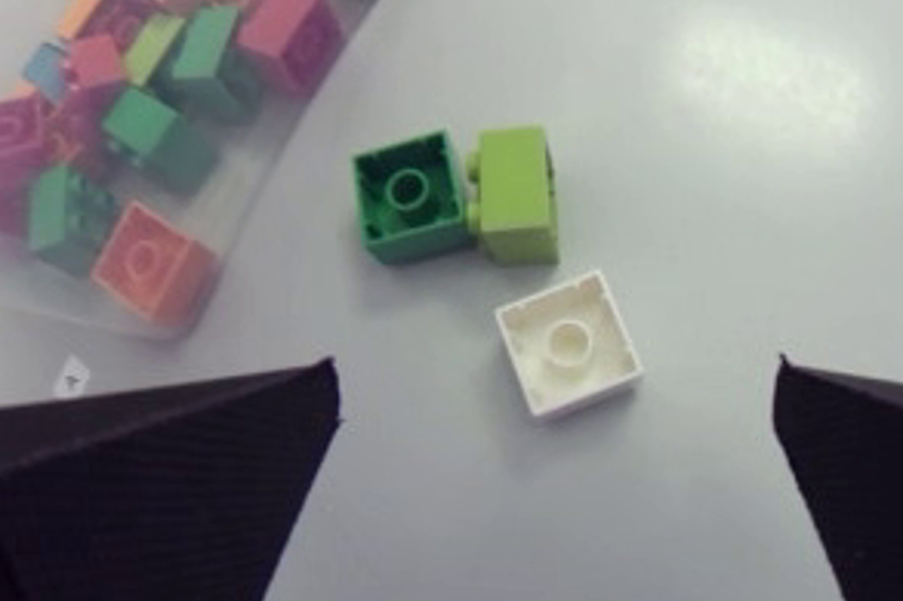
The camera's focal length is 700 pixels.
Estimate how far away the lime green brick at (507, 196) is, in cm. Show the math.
Actual size ≈ 2.3 cm
Opposite edges: (471, 199), (554, 194)
Apparent size = √((554 − 471)² + (199 − 194)²) = 83 px
Distance from the camera = focal length × actual size / apparent size = 700 × 2.3 / 83 = 19.4 cm
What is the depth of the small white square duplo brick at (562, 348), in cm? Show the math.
Actual size ≈ 3.3 cm
Opposite edges: (513, 368), (625, 324)
Apparent size = √((625 − 513)² + (368 − 324)²) = 120 px
Distance from the camera = focal length × actual size / apparent size = 700 × 3.3 / 120 = 19.2 cm
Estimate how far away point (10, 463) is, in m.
0.039
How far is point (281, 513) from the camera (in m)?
0.083
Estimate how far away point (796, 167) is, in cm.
22.1
